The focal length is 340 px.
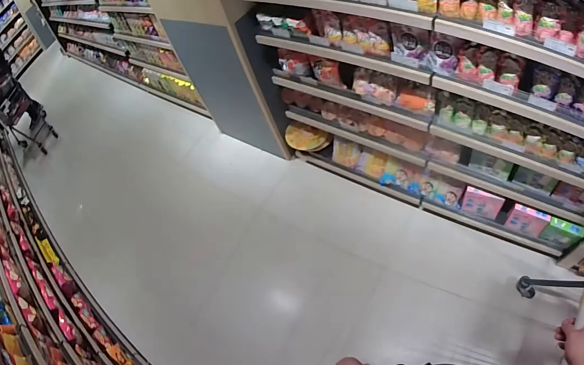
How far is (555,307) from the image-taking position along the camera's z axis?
3.959 feet

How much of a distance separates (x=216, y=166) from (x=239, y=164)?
166mm

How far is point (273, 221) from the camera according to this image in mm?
1881

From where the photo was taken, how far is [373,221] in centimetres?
174.3

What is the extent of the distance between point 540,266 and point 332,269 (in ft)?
3.525

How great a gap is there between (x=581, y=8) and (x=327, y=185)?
1541 millimetres

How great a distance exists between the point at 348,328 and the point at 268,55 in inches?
52.24

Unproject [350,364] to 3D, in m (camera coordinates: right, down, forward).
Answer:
(0.112, 0.424, 0.706)

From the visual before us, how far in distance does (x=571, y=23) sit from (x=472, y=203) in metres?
0.995

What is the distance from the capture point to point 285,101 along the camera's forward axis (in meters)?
1.745

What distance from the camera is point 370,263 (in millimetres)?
1656

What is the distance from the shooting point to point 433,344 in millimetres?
1396

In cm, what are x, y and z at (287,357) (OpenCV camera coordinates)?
(-6.4, 85.6, 153.0)

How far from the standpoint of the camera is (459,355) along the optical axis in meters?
1.289

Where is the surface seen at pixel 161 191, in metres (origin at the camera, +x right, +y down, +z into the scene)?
(-0.919, 0.076, 2.275)

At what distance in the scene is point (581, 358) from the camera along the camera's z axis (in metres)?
0.413

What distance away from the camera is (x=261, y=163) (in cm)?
207.6
